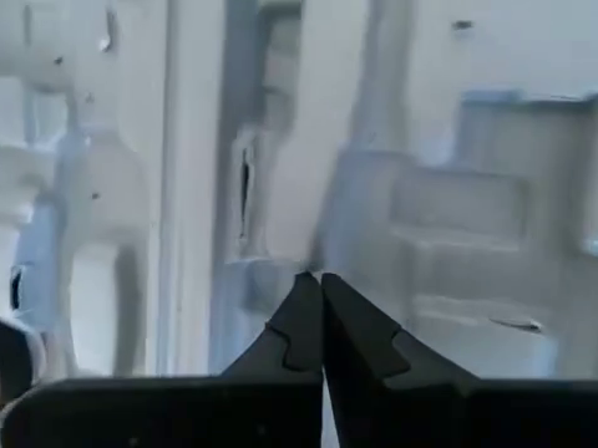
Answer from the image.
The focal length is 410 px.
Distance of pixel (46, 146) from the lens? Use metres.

That's 0.134 m.

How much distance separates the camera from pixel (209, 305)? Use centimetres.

Estimated at 12.0 cm.

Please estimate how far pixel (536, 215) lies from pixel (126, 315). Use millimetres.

My estimate is 122 mm.

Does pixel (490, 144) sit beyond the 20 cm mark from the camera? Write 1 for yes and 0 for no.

0

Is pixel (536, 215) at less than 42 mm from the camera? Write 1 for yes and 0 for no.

0

